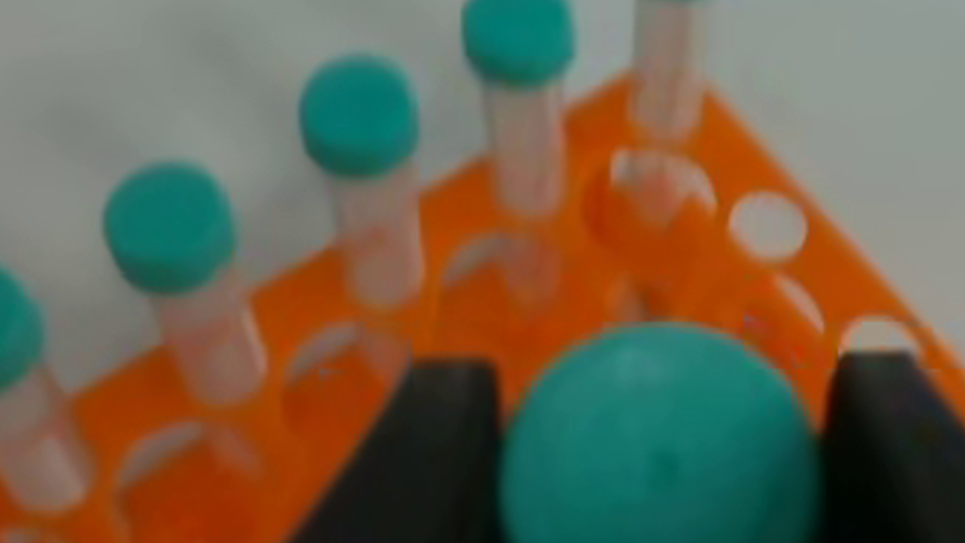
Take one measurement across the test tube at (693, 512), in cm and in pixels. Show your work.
Real span: about 2.0 cm
Edges: (500, 512), (818, 512)
Span in the image = 818 - 500 = 318 px
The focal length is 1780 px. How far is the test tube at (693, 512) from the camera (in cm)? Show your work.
Distance = focal length * real span / span in the image = 1780 * 2.0 / 318 = 11.2 cm
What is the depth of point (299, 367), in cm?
35.7
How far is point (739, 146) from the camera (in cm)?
40.6
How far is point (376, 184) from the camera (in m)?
0.309
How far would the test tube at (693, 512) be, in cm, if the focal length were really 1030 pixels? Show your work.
Distance = focal length * real span / span in the image = 1030 * 2.0 / 318 = 6.5 cm
